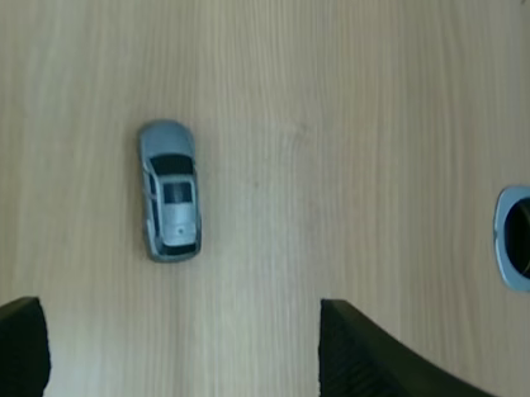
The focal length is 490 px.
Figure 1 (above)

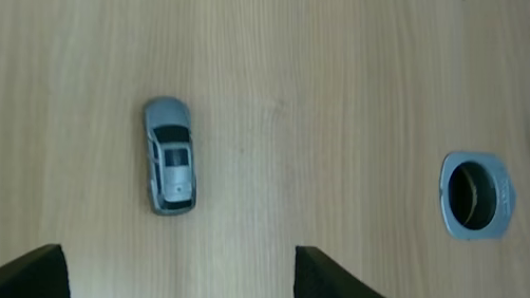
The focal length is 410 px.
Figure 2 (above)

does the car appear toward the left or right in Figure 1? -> left
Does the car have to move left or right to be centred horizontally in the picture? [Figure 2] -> right
